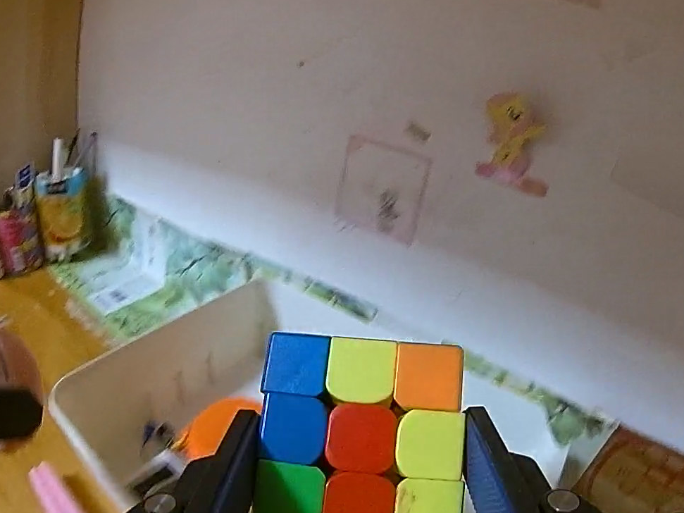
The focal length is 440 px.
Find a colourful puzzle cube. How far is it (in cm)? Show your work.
Pixel: (360, 437)
Opposite edges: (260, 431), (464, 447)
Size in pixels = √((464 − 260)² + (447 − 431)²) = 205 px
Actual size ≈ 5.3 cm
Depth = focal length × actual size ÷ size in pixels = 440 × 5.3 ÷ 205 = 11.4 cm
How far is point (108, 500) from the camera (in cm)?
26.7
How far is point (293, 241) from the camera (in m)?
0.39
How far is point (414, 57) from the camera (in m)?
0.27
